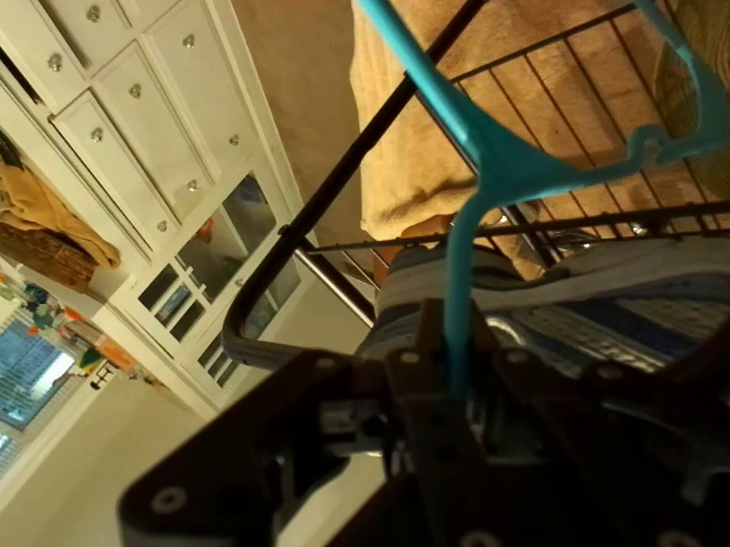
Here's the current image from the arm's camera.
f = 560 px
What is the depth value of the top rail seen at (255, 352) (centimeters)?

The depth is 28.5 cm.

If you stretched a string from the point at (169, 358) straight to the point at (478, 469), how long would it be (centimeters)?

They're about 237.4 cm apart.

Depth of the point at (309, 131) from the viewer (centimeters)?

Its depth is about 213.2 cm.

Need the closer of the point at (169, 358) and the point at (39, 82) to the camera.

The point at (39, 82) is closer.

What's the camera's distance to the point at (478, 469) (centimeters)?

I'd estimate 8.5 cm.

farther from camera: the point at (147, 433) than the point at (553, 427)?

Yes

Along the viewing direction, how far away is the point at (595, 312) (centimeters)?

It's about 19.7 cm away.

